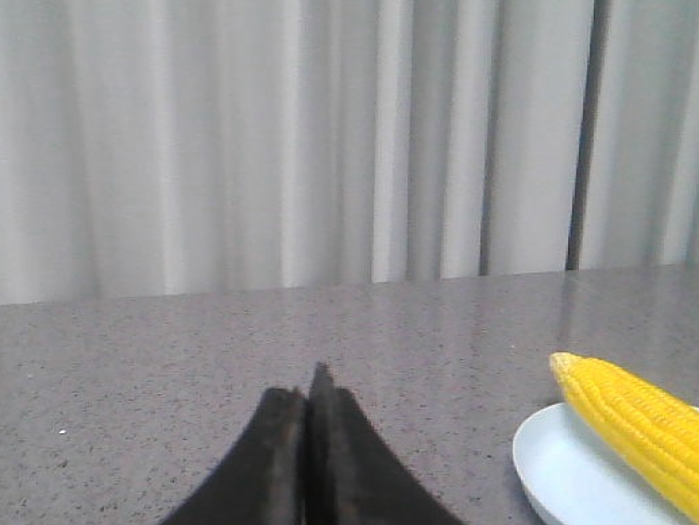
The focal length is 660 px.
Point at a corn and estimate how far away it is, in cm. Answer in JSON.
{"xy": [661, 428], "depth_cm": 36.9}
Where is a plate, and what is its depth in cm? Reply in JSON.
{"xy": [580, 490], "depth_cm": 38.9}
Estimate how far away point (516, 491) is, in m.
0.39
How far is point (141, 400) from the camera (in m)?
0.50
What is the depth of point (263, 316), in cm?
67.2
